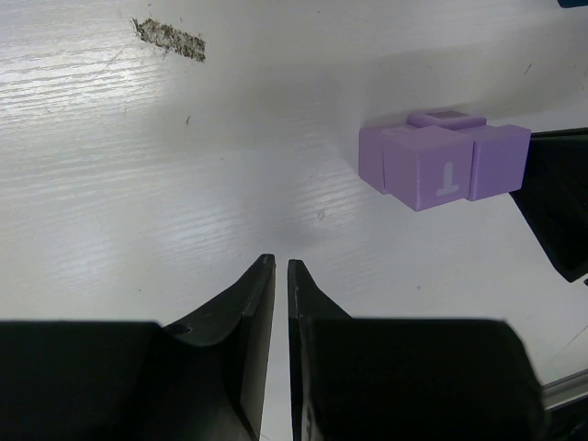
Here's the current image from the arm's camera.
Which one's nearer, the point at (205, 171) or the point at (560, 381)?
point at (205, 171)
Which one's nearer, the point at (412, 129) or the point at (519, 237)?
point at (412, 129)
Which one's nearer, the point at (149, 265) or the point at (546, 171)?
point at (546, 171)
For this image, determine the depth of the point at (525, 205). Use cm. Number only.
18.2
How far is the point at (546, 171) away from the point at (205, 171), in cm? Number only.
16.9
I want to know how far the point at (412, 129) is from the point at (525, 205). Use cm. Number only.
6.9
